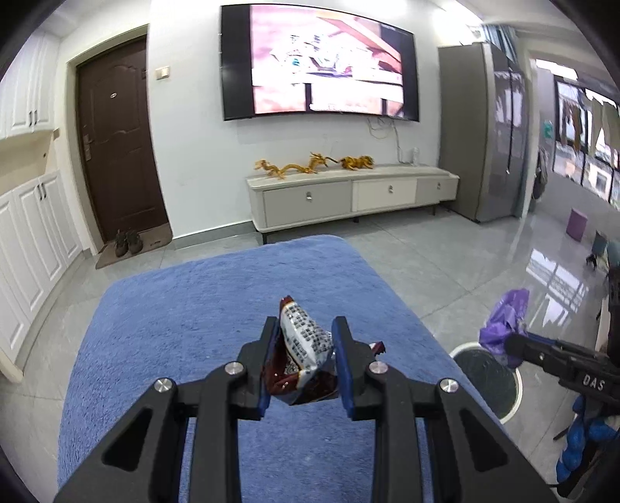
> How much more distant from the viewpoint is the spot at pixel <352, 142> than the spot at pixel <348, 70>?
roughly 0.36 m
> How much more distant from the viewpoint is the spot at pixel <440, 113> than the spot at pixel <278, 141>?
roughly 0.27 m
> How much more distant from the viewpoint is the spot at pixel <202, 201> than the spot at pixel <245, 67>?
roughly 0.44 m
